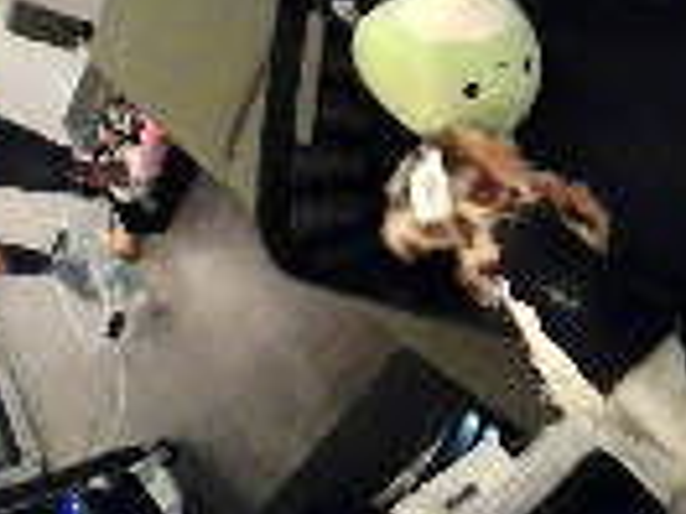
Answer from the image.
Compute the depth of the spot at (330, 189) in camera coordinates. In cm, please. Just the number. 33.2
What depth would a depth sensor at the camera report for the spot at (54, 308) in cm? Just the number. 193.9
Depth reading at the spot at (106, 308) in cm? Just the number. 128.5
